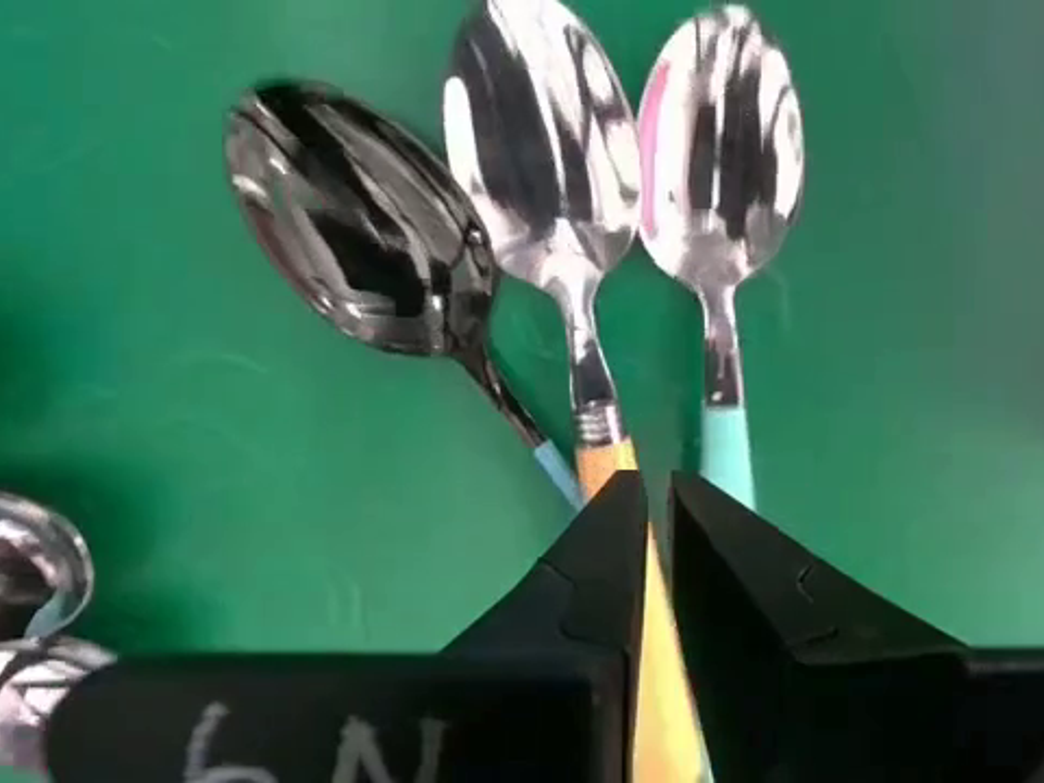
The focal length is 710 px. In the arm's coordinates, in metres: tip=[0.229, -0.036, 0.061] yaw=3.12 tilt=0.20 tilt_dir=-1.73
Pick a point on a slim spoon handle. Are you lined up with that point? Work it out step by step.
Slim spoon handle: pixel (670, 747)
Where the gripper would land: (636, 418)
Offset right in the image ≈ 0.010 m
Offset up in the image ≈ -0.084 m
Image right, in the arm's axes = (cos(yaw), sin(yaw)) = (cos(3.12), sin(3.12)) = (-1.000, 0.022)
Image up, in the arm's axes = (-sin(yaw), cos(yaw)) = (-0.022, -1.000)
Move = offset right · image right + offset up · image up = 0.010 · (-1.000, 0.022) + (-0.084) · (-0.022, -1.000) = (-0.008, 0.084) m
Goal = tip + move = (0.229, -0.036) + (-0.008, 0.084) = (0.221, 0.048) m
Distance to move = √((-0.008)² + 0.084²) = 0.084 m
Lined up (within 0.02 m)? 0.084 ≥ 0.02, so no
